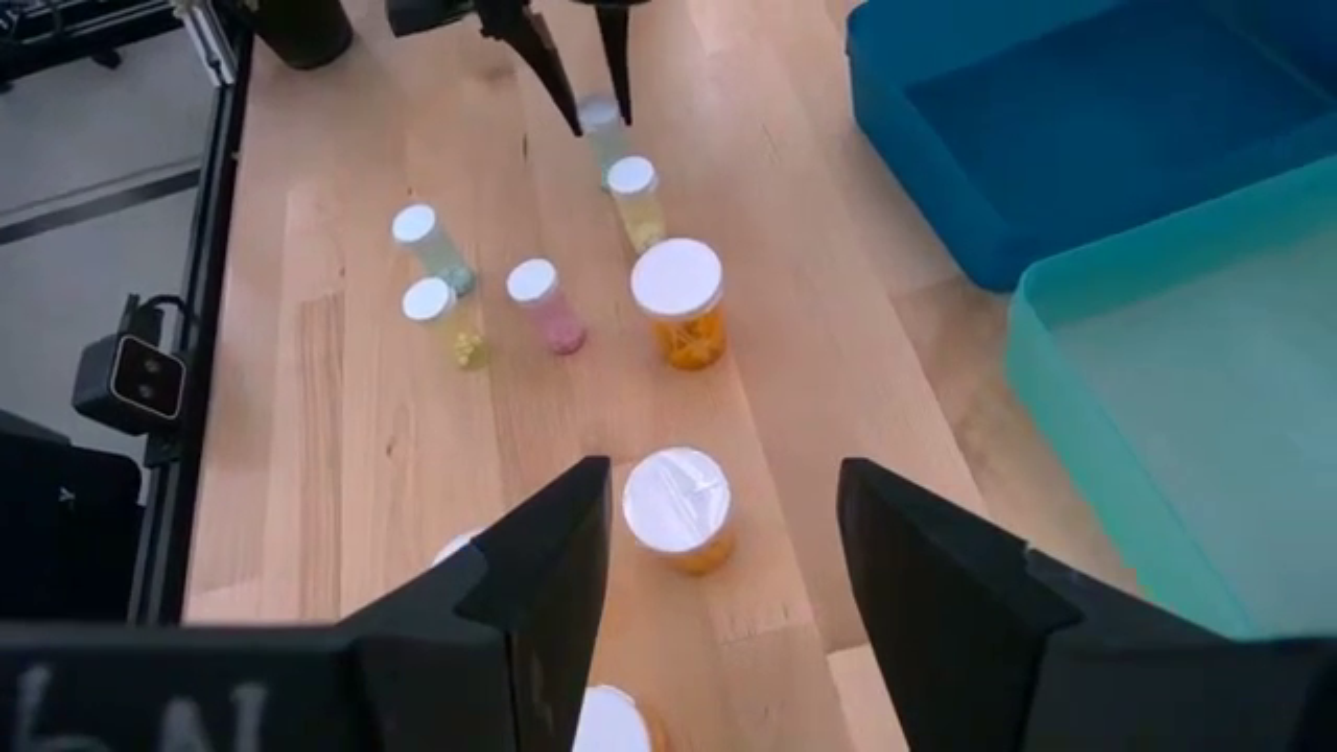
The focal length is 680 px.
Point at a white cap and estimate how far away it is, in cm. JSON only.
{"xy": [675, 491], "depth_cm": 28.6}
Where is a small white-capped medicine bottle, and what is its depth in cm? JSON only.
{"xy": [634, 180], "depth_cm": 37.2}
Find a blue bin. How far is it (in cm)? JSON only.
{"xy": [1066, 118], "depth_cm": 42.0}
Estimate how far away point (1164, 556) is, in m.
0.270
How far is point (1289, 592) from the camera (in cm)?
28.8
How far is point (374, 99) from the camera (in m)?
0.542
